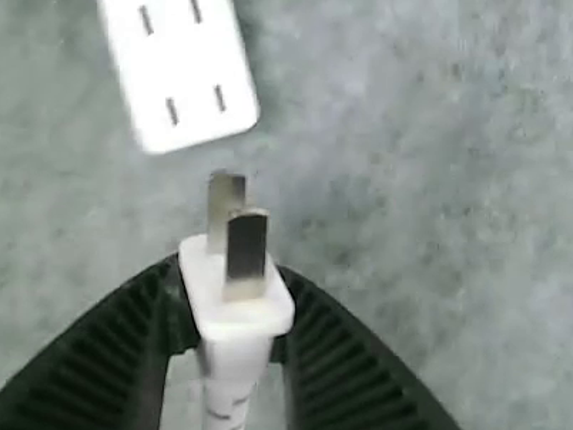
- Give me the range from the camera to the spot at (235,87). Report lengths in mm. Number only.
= 155
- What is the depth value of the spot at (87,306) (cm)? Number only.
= 17.8
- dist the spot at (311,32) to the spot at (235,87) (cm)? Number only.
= 3.3
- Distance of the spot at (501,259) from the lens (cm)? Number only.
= 21.2
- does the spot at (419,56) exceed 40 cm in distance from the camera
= No.
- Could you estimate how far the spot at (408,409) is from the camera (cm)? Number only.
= 9.3
